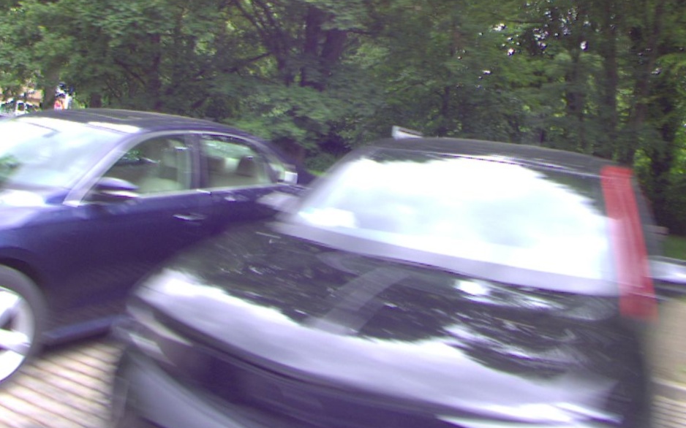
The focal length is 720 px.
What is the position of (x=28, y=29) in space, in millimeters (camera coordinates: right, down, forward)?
(-7595, -4284, 16741)

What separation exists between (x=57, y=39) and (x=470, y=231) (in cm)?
1459

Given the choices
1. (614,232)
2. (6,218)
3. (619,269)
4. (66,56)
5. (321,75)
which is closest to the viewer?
(619,269)

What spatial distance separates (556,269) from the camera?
2828mm

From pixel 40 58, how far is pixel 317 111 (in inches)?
296

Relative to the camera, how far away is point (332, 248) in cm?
300

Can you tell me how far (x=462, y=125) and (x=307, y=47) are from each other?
8454 mm

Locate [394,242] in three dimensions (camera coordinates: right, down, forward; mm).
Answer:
(289, 153, 4177)

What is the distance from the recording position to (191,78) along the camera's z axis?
62.7ft

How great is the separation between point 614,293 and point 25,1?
54.5ft

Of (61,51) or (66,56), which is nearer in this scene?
(61,51)

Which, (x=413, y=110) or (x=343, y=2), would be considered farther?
(x=413, y=110)

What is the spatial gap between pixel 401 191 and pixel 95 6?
37.7 feet

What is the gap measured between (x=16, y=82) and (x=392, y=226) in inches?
604

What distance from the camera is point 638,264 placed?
9.22 feet

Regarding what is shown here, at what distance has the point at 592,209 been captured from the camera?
3782mm

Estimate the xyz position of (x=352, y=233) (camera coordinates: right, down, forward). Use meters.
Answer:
(0.04, 0.07, 3.04)

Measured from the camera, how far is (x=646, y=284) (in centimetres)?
290

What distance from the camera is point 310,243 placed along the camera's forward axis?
3.03 m

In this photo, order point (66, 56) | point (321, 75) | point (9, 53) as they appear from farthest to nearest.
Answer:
point (66, 56) > point (9, 53) > point (321, 75)

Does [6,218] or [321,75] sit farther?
[321,75]

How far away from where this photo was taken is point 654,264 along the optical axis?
340 centimetres

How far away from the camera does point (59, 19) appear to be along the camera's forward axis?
16658 millimetres
